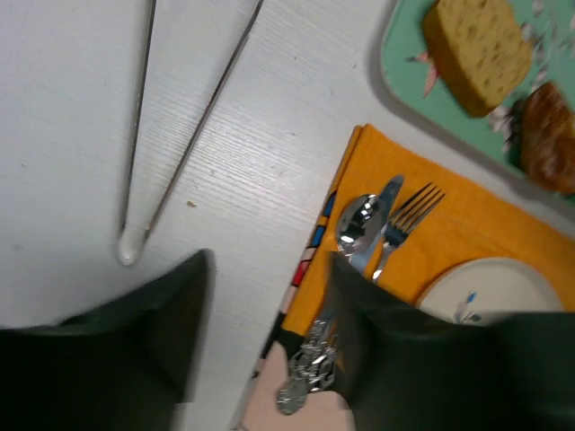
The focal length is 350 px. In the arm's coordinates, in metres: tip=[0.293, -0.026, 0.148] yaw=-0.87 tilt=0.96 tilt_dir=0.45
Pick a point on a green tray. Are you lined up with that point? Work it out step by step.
Green tray: at (545, 20)
Spot straight below the gripper: (220, 245)
Error right in the picture: about 0.335 m
Error up in the picture: about 0.231 m
Picture right, in the arm's axes = (cos(yaw), sin(yaw)) = (cos(-0.87), sin(-0.87)) = (0.645, -0.764)
Picture up, in the arm's axes = (-sin(yaw), cos(yaw)) = (0.764, 0.645)
Move = error right * picture right + error up * picture up = 0.335 * (0.645, -0.764) + 0.231 * (0.764, 0.645) = (0.393, -0.107) m
Goal = tip + move = (0.293, -0.026) + (0.393, -0.107) = (0.686, -0.133) m
Length of the move = sqrt(0.393^2 + (-0.107)^2) = 0.407 m
Lined up (within 0.02 m)? 0.407 >= 0.02, so no
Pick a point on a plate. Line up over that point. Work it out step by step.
Plate: at (480, 291)
Spot straight below the gripper: (220, 245)
Error right in the picture: about 0.246 m
Error up in the picture: about -0.048 m
Picture right, in the arm's axes = (cos(yaw), sin(yaw)) = (cos(-0.87), sin(-0.87)) = (0.645, -0.764)
Picture up, in the arm's axes = (-sin(yaw), cos(yaw)) = (0.764, 0.645)
Move = error right * picture right + error up * picture up = 0.246 * (0.645, -0.764) + (-0.048) * (0.764, 0.645) = (0.122, -0.219) m
Goal = tip + move = (0.293, -0.026) + (0.122, -0.219) = (0.415, -0.245) m
Length of the move = sqrt(0.122^2 + (-0.219)^2) = 0.251 m
Lined up to begin with (within 0.02 m)? 0.251 >= 0.02, so no
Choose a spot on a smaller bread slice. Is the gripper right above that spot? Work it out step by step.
Smaller bread slice: at (480, 53)
Spot straight below the gripper: (220, 245)
Error right in the picture: about 0.224 m
Error up in the picture: about 0.169 m
Picture right, in the arm's axes = (cos(yaw), sin(yaw)) = (cos(-0.87), sin(-0.87)) = (0.645, -0.764)
Picture up, in the arm's axes = (-sin(yaw), cos(yaw)) = (0.764, 0.645)
Move = error right * picture right + error up * picture up = 0.224 * (0.645, -0.764) + 0.169 * (0.764, 0.645) = (0.274, -0.062) m
Goal = tip + move = (0.293, -0.026) + (0.274, -0.062) = (0.567, -0.088) m
Length of the move = sqrt(0.274^2 + (-0.062)^2) = 0.281 m
Lined up (within 0.02 m)? 0.281 >= 0.02, so no
